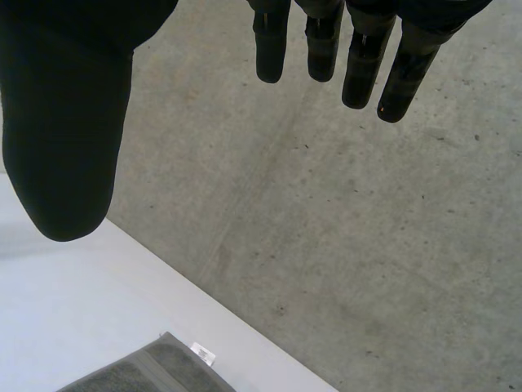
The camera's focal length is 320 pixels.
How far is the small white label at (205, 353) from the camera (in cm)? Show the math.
Physical size ≈ 4.6 cm
Opposite edges: (193, 343), (213, 361)
Apparent size = √((213 − 193)² + (361 − 343)²) = 27 px
Depth = focal length × physical size ÷ apparent size = 320 × 4.6 ÷ 27 = 54.5 cm
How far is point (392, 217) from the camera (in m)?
0.670
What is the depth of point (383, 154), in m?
0.680
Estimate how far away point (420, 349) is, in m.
0.643
